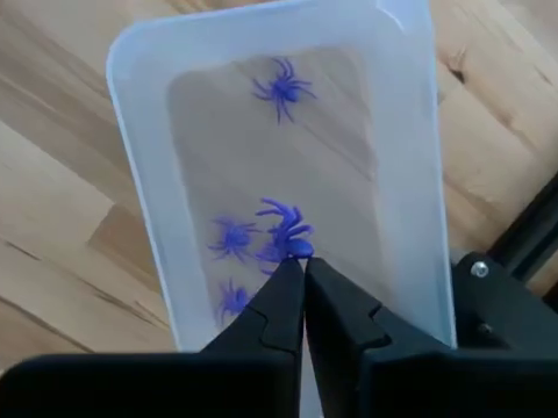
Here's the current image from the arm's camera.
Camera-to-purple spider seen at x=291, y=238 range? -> 22.7 centimetres.
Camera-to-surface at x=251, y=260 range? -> 22.7 centimetres.
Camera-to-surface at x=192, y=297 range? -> 23.1 centimetres.
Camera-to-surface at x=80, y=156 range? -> 20.9 centimetres.
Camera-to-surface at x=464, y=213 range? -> 23.9 centimetres.
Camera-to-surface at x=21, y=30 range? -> 19.2 centimetres.
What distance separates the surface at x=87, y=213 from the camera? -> 21.5 centimetres.
